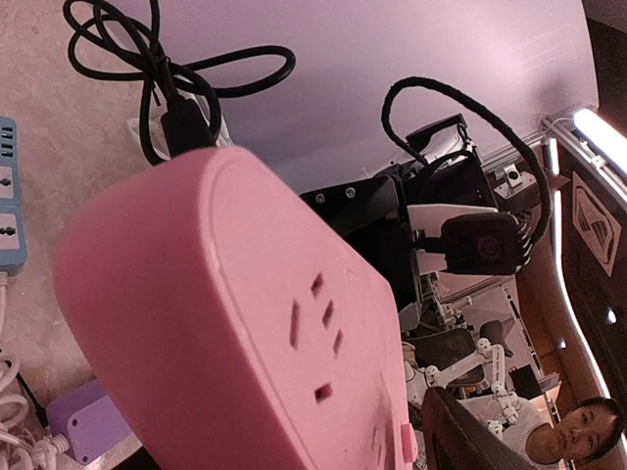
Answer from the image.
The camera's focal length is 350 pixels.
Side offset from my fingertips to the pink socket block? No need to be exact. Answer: Left: 9 mm.
